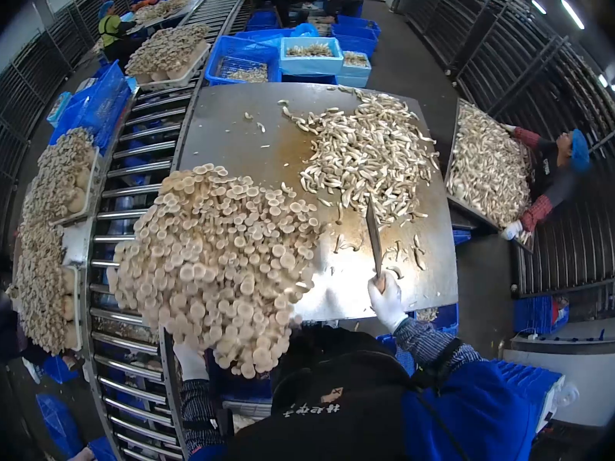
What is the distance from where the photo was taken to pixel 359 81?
2.02m

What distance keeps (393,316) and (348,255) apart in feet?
1.37

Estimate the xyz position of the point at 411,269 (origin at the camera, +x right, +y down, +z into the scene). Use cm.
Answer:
(43.7, 16.1, 90.9)

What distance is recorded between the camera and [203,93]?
40.97 inches

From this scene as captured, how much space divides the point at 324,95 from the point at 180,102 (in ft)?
2.80

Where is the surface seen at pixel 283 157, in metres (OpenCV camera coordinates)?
(-0.101, -0.312, 0.976)

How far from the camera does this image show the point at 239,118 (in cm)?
101.0

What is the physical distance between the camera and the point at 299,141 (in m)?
1.00

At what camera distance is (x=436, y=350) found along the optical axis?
0.39 meters

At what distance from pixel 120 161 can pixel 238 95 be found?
2.633 feet

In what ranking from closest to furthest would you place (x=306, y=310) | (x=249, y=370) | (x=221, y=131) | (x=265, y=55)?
1. (x=249, y=370)
2. (x=306, y=310)
3. (x=221, y=131)
4. (x=265, y=55)

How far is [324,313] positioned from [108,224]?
1.21m

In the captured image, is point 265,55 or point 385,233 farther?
point 265,55

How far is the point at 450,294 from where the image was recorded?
899 millimetres

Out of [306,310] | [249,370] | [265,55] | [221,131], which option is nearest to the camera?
[249,370]

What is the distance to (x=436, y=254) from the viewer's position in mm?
938

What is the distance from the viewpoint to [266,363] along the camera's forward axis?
1.297ft

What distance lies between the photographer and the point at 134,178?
1.29 metres

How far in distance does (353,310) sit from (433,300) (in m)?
0.38

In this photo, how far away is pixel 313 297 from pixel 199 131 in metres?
0.92

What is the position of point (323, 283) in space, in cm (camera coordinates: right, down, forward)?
(6.0, 20.3, 88.1)

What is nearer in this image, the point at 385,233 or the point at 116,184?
the point at 385,233
